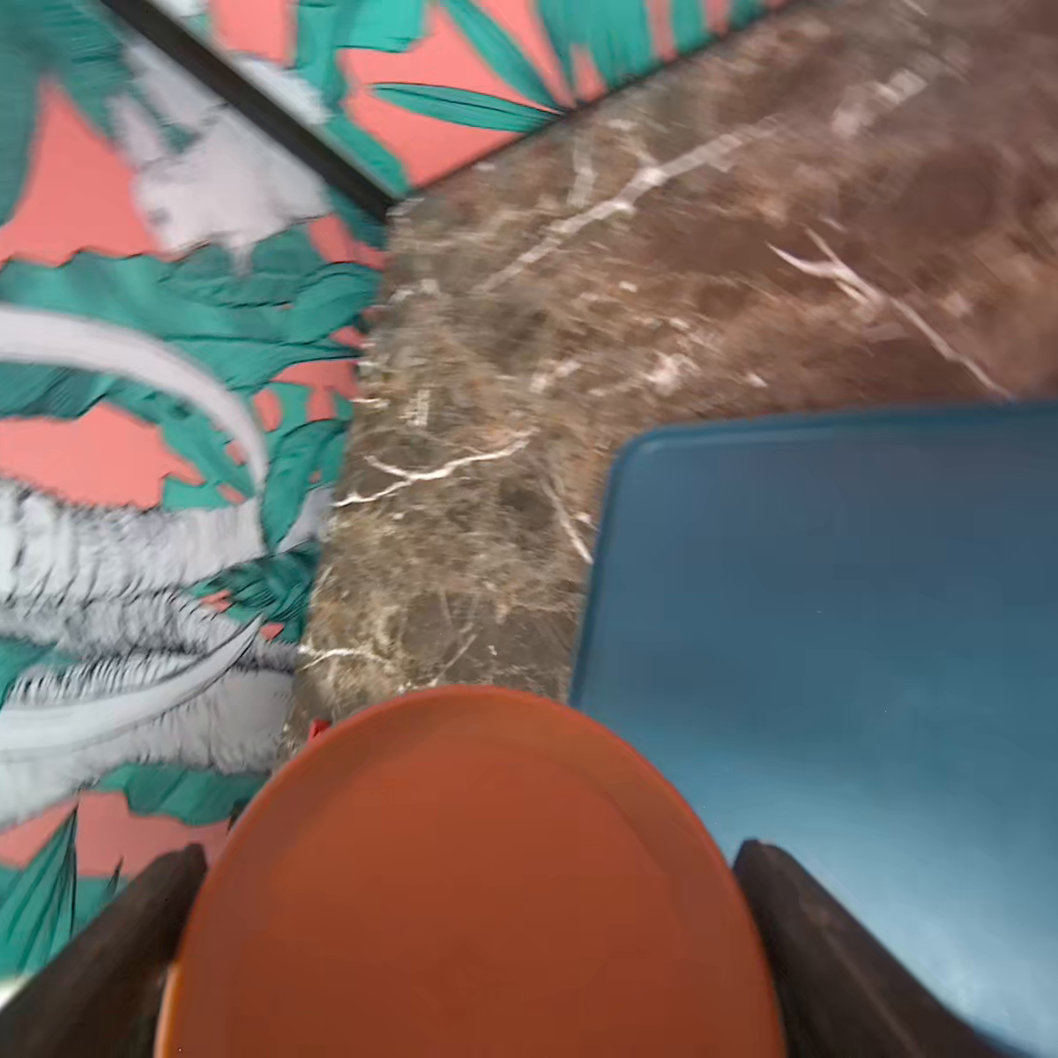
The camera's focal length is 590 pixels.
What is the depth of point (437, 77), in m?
0.573
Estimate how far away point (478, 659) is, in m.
0.489
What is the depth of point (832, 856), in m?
0.300
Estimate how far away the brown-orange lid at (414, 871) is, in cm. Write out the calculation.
Physical size ≈ 7.2 cm
Edges: (212, 871), (731, 871)
Apparent size = 731 - 212 = 519 px
Depth = focal length · physical size / apparent size = 590 · 7.2 / 519 = 8.2 cm
